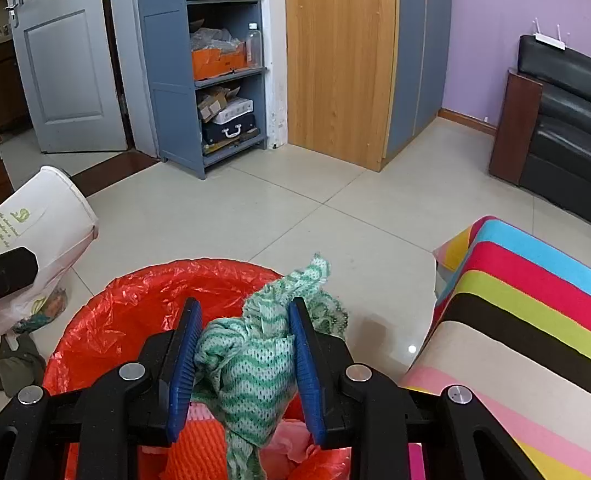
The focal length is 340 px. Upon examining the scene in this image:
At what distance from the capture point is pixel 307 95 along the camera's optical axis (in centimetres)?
144.4

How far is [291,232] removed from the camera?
3.565 ft

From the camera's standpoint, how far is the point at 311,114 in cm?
148.3

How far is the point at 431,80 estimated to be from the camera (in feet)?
5.426

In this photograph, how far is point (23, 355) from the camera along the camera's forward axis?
1.899 feet

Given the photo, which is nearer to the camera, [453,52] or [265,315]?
[265,315]

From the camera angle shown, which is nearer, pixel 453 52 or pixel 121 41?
pixel 121 41

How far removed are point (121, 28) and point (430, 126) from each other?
1827 mm

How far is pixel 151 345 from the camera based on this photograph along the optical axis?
88mm

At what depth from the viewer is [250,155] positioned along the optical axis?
4.977ft

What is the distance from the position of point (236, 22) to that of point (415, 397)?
152.3 cm

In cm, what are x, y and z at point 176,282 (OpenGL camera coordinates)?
(-11.6, -4.3, -31.6)

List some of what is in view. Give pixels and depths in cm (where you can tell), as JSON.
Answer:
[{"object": "cup", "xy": [42, 215], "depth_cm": 13.0}, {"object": "green-and-white cloth", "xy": [251, 367], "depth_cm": 9.8}, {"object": "bin", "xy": [130, 302], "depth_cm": 29.9}, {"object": "striped cushion", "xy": [541, 357]}]

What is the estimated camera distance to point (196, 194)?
1.248m

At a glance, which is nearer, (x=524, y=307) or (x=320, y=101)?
(x=524, y=307)

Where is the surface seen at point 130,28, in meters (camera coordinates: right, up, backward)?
(-0.668, 0.901, -1.101)

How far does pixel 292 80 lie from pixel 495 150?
104.7 centimetres

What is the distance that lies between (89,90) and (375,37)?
1.378 metres
